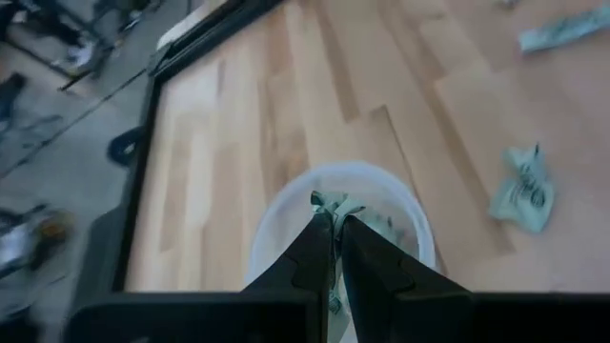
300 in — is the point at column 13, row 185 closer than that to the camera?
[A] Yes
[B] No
[A]

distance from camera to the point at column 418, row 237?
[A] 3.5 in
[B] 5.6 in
[B]

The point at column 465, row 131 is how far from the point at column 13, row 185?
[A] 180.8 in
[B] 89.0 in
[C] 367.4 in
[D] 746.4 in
[A]

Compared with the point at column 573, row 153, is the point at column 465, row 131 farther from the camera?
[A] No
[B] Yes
[B]

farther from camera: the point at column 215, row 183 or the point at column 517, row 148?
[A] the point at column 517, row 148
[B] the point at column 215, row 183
[B]

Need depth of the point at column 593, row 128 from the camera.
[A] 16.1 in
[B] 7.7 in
[B]

